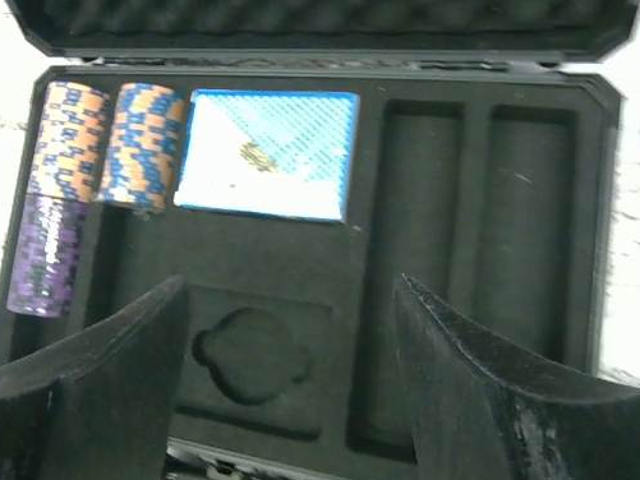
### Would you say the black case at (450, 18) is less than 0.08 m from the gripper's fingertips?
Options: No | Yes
No

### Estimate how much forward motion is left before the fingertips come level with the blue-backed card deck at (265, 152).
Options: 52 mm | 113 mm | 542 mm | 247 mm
113 mm

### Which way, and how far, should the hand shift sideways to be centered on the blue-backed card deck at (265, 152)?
18 mm to the left

